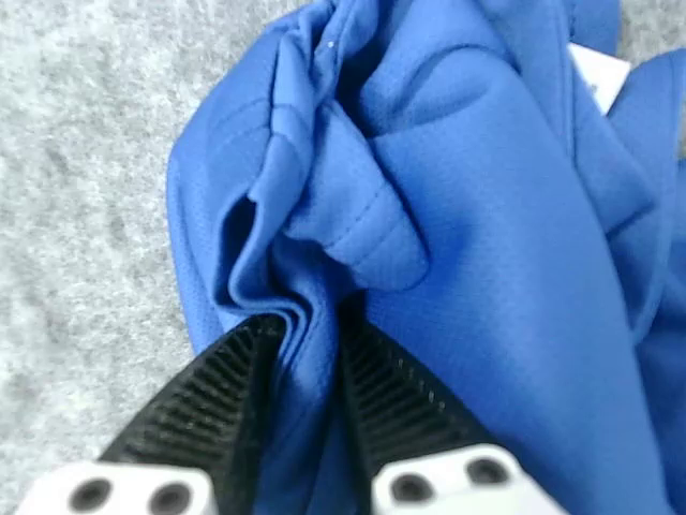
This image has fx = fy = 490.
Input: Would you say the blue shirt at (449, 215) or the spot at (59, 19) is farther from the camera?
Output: spot at (59, 19)
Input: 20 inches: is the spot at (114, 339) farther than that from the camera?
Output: no
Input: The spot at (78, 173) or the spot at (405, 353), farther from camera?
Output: spot at (78, 173)
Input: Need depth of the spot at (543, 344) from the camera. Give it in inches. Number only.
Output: 4.1
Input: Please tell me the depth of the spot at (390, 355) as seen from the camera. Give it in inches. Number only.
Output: 4.4
